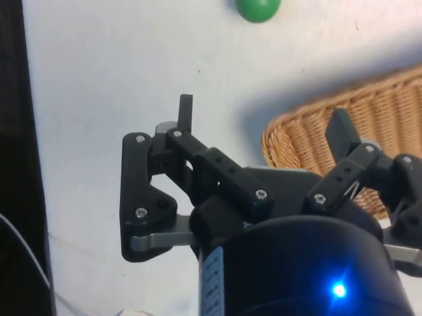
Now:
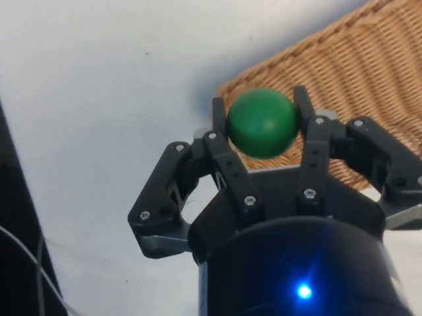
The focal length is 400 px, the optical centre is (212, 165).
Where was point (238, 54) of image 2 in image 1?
[286, 84]
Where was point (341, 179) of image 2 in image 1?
[357, 206]
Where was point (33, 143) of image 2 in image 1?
[58, 141]
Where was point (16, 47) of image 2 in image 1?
[63, 47]
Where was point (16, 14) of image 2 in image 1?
[72, 16]
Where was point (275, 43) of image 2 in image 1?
[323, 79]
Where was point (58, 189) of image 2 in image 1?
[73, 186]
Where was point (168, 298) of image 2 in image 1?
[160, 292]
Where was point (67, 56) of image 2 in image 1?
[117, 63]
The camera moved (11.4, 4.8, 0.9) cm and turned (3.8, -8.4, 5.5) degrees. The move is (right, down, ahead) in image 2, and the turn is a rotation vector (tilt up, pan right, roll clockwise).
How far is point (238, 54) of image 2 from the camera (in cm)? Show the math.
Same point in image 1: (286, 84)
Lens distortion: small
With the camera's turn undone = (286, 84) rotated by (-3.8, 8.4, -5.5) degrees = (340, 99)
Parallax in x = 340 - 238 = 102 px
Pixels from centre = 340 - 212 = 128 px
Depth = (focal length * move right - pixels from centre * move ahead) / parallax = (400 * 11.4 - 128 * 0.9) / 102 = (4560 - 115.2) / 102 = 4444.8 / 102 = 43.6 cm
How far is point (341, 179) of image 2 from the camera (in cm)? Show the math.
Same point in image 1: (357, 206)
Lens distortion: small
With the camera's turn undone = (357, 206) rotated by (-3.8, 8.4, -5.5) degrees = (434, 219)
Parallax in x = 434 - 341 = 93 px
Pixels from centre = 434 - 212 = 222 px
Depth = (focal length * move right - pixels from centre * move ahead) / parallax = (400 * 11.4 - 222 * 0.9) / 93 = (4560 - 199.8) / 93 = 4360.2 / 93 = 46.9 cm
